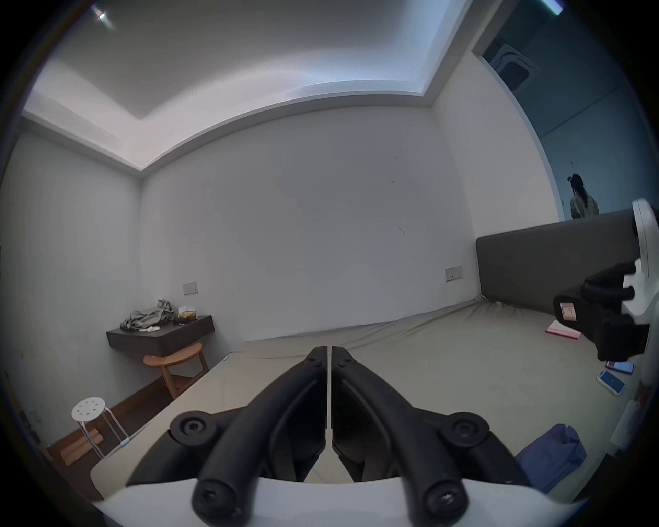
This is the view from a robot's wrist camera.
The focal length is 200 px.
Can you tell me which is farther away, point (243,254) or point (170,356)?

The more distant is point (243,254).

how far away is point (453,230) from the camera in this shot
(Unit: feet)

That's 4.5 ft.

Say whether point (183,400) is located less than 1 ft from the camera that shot this. Answer yes or no.

no

How far from the camera would you say point (399,241) is? (Unit: feet)

4.5 ft or so.

